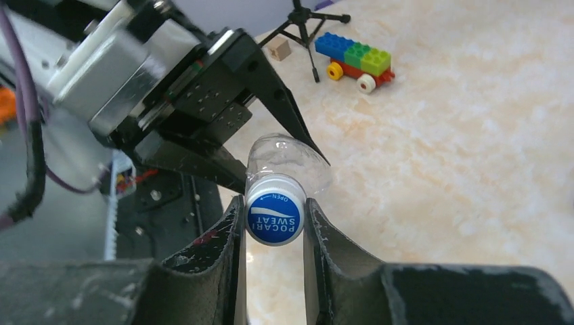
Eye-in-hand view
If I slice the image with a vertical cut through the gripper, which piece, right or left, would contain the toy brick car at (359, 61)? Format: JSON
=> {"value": "right"}
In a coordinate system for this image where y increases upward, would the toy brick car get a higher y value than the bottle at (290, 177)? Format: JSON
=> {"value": "yes"}
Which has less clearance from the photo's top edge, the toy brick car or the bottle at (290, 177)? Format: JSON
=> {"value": "the toy brick car"}
